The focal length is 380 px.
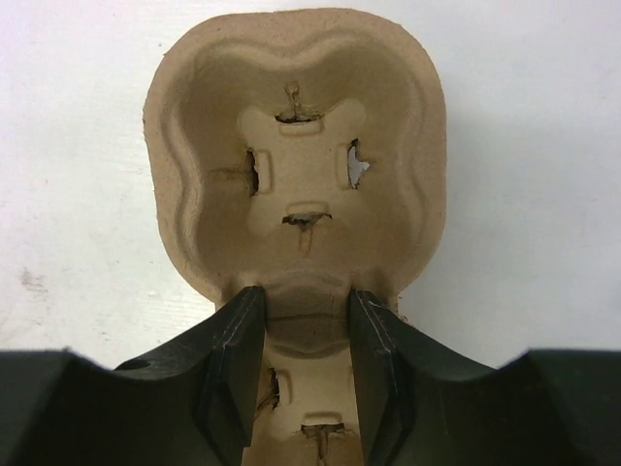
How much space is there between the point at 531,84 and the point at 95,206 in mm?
245

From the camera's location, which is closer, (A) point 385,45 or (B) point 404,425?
(B) point 404,425

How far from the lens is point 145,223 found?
22.1cm

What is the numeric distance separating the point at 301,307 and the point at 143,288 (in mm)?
127

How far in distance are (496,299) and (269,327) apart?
0.131 metres

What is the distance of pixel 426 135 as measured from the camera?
0.436 ft

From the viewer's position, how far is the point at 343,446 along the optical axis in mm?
167

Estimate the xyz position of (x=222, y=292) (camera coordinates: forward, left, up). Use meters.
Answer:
(0.146, 0.033, -0.023)

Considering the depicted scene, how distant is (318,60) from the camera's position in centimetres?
13.3

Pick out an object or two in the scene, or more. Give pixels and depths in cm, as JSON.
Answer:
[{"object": "brown moulded cup carrier", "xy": [296, 147], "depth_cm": 16.9}]

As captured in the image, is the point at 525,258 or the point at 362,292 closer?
the point at 362,292

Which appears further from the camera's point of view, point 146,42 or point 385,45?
point 146,42

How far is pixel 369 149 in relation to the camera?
6.32 inches

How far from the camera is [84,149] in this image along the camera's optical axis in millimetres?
218

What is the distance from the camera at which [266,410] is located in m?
0.165

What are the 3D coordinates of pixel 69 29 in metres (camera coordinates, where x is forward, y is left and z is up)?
(0.208, 0.132, 0.111)

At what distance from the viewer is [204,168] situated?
0.471 feet

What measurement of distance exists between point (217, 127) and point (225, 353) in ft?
0.331
